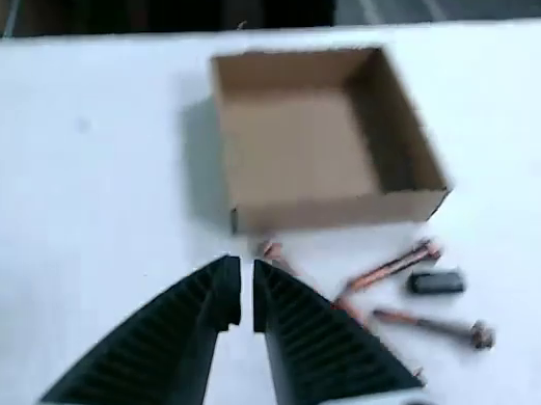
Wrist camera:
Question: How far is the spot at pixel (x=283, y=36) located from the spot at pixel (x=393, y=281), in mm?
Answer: Best guess: 280 mm.

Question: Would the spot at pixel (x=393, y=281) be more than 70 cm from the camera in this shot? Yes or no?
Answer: no

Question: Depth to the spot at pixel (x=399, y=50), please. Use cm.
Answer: The depth is 47.6 cm.

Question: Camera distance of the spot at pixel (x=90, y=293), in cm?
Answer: That's 32.4 cm.

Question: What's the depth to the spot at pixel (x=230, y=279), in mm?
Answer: The camera is 125 mm from the spot at pixel (x=230, y=279).

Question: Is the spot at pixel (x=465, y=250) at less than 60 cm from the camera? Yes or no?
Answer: yes

